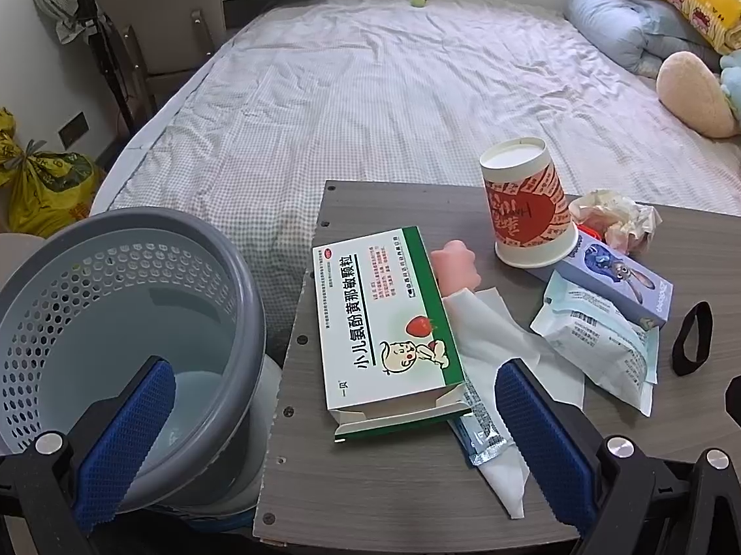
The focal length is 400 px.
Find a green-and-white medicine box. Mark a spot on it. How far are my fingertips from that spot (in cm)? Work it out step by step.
Where the fingertips would meet: at (335, 353), depth: about 13.1 cm
Green-and-white medicine box: at (388, 328), depth: about 23.5 cm
Ahead = object depth - fingertip depth = 23.5 - 13.1 = 10.4 cm
Right of the fingertips: about 3.2 cm
Down from the fingertips: about 1.3 cm
Total distance = sqrt(ahead^2 + right^2 + down^2) = sqrt(10.4^2 + 3.2^2 + 1.3^2) = 11.0 cm
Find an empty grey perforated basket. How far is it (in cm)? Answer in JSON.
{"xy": [87, 328], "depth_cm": 37.1}
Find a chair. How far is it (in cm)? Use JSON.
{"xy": [159, 2], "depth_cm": 97.9}
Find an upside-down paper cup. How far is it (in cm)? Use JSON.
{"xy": [527, 210], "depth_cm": 25.8}
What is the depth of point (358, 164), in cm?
56.1
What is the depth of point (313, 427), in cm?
23.1
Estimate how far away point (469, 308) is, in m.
0.24
